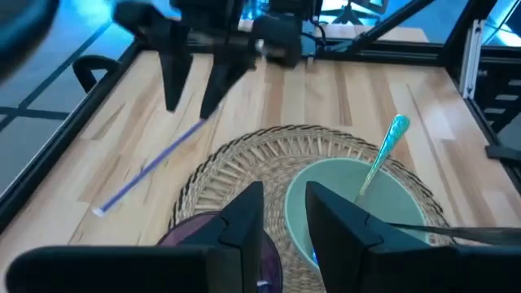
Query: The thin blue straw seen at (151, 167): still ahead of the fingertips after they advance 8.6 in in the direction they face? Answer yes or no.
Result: yes
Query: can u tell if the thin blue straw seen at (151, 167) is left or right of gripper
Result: left
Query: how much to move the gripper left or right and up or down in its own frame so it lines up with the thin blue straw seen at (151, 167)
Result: left by 7.7 in, down by 4.8 in
